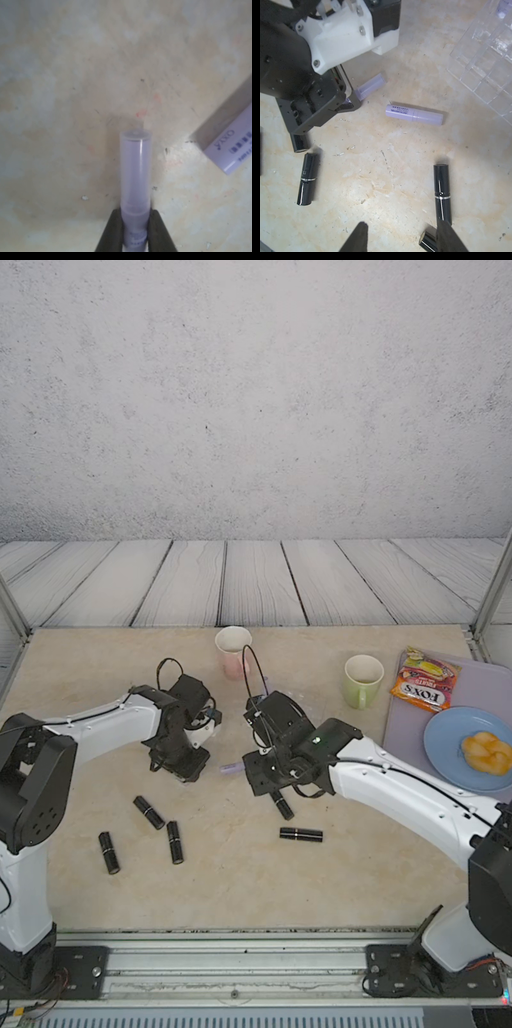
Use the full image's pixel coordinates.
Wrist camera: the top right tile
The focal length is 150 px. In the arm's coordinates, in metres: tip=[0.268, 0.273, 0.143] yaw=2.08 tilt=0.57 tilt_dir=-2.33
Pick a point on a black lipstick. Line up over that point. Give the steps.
Black lipstick: pixel (429, 243)
Spot straight below the gripper: (419, 181)
Offset right in the image ≈ 0.014 m
Offset up in the image ≈ -0.072 m
Image right, in the arm's axes = (cos(yaw), sin(yaw)) = (cos(2.08), sin(2.08)) = (-0.487, 0.873)
Image up, in the arm's axes = (-sin(yaw), cos(yaw)) = (-0.873, -0.487)
Move = offset right · image right + offset up · image up = 0.014 · (-0.487, 0.873) + (-0.072) · (-0.873, -0.487) = (0.056, 0.047) m
Goal = tip + move = (0.268, 0.273) + (0.056, 0.047) = (0.324, 0.320) m
Length of the move = √(0.056² + 0.047²) = 0.073 m
Lined up to begin with (within 0.02 m)? 0.073 ≥ 0.02, so no
